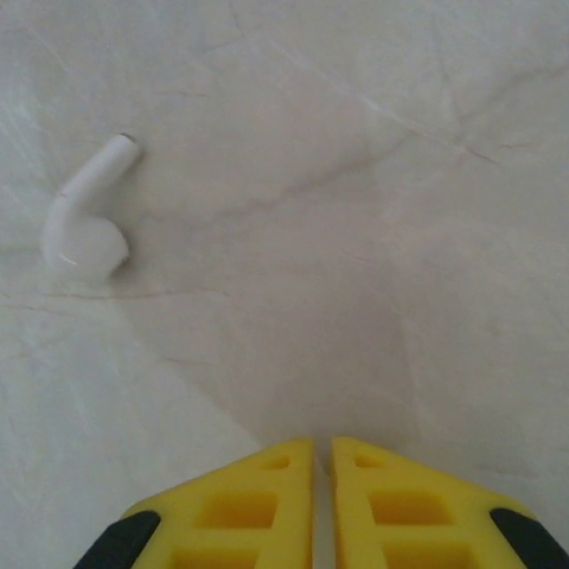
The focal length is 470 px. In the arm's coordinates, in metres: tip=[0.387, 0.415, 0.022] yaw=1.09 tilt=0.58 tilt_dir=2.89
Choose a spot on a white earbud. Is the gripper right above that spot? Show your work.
White earbud: pixel (84, 245)
Spot straight below the gripper: (324, 458)
Gap right in the picture ~ -0.051 m
Gap up in the picture ~ 0.044 m
Picture right, in the arm's axes = (cos(yaw), sin(yaw)) = (cos(1.09), sin(1.09)) = (0.462, 0.887)
Picture up, in the arm's axes = (-sin(yaw), cos(yaw)) = (-0.887, 0.462)
Move = gap right * picture right + gap up * picture up = -0.051 * (0.462, 0.887) + 0.044 * (-0.887, 0.462) = (-0.063, -0.025) m
New position = tip + move = (0.387, 0.415) + (-0.063, -0.025) = (0.324, 0.390) m
Length of the move = sqrt((-0.063)**2 + (-0.025)**2) = 0.068 m
Lined up (within 0.02 m)? 0.068 >= 0.02, so no
